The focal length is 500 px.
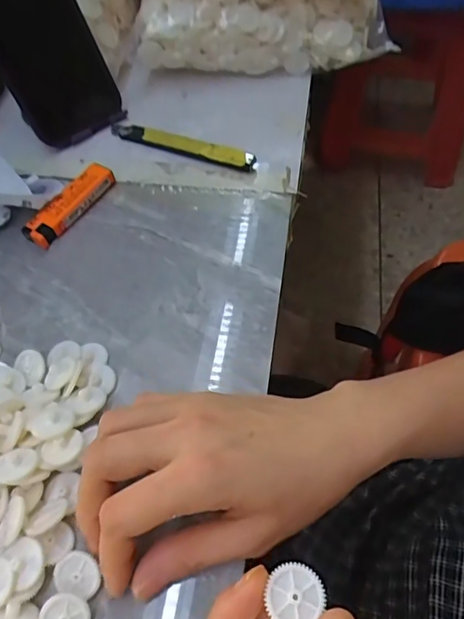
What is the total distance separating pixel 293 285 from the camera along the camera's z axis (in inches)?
47.45

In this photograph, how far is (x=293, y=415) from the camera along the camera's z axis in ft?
0.788

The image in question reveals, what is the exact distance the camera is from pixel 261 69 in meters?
0.451

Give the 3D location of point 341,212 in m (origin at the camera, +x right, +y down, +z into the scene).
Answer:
(0.301, -0.268, 1.361)

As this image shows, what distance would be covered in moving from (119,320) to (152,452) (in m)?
0.118

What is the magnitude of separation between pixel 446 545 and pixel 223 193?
27.3 cm

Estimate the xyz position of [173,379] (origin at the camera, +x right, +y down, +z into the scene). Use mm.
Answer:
(-35, 42, 299)

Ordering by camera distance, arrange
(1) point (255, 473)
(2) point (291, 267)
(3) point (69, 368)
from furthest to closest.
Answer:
(2) point (291, 267) → (3) point (69, 368) → (1) point (255, 473)

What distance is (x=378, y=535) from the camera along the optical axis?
1.143 ft

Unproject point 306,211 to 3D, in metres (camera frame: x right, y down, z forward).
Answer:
(0.194, -0.255, 1.285)

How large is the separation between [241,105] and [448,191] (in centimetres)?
114.8

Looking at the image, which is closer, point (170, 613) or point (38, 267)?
point (170, 613)

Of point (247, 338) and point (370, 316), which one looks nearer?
point (247, 338)

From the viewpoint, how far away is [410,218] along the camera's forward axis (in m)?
1.386

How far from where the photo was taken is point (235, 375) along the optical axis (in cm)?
29.5

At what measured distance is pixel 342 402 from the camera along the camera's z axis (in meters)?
0.257

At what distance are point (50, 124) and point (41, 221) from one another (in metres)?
0.102

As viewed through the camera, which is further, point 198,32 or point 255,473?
point 198,32

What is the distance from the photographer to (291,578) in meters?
0.187

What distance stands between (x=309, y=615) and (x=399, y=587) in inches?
5.82

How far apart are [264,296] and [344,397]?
93 millimetres

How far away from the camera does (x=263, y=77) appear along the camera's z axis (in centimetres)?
45.7

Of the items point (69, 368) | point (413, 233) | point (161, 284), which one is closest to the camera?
point (69, 368)
